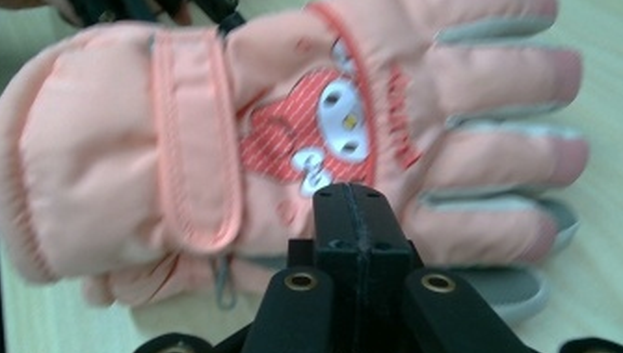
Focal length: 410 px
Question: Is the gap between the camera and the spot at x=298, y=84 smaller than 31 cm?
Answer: Yes

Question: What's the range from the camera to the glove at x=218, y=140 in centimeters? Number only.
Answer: 9.7

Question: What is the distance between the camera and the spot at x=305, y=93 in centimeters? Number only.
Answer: 12.9

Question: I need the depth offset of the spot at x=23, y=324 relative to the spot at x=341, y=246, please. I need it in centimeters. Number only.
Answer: 11.7

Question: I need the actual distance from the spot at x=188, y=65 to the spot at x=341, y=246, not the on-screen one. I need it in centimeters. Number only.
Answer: 7.7

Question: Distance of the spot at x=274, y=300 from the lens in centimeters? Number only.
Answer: 6.3

